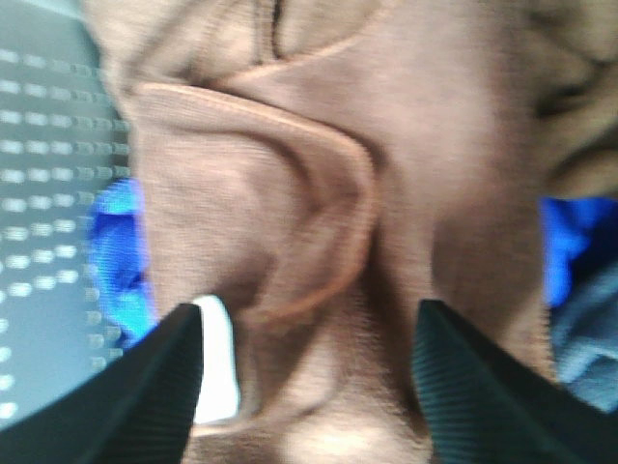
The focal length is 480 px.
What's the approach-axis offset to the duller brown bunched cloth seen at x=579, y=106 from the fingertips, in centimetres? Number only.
2.6
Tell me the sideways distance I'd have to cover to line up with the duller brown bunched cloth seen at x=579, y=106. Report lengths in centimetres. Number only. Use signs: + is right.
+7.2
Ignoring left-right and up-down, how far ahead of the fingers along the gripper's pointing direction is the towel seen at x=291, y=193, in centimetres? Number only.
4.5
